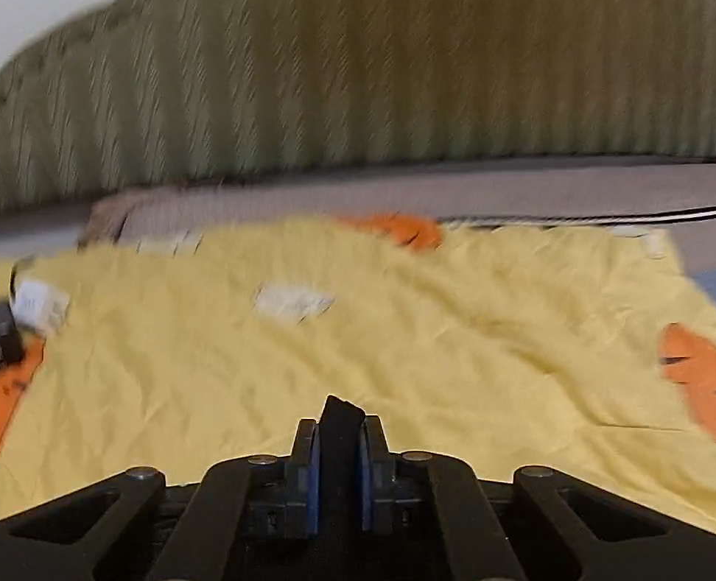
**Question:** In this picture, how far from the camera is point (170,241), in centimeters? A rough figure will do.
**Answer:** approx. 59 centimeters

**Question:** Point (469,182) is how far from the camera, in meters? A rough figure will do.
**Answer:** approx. 0.97 meters

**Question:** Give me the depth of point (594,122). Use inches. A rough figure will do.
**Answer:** approx. 42 inches

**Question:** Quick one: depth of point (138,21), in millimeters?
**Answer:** approx. 779 millimeters

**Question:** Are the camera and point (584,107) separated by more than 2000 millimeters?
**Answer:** no

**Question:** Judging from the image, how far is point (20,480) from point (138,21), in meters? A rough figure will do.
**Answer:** approx. 0.77 meters

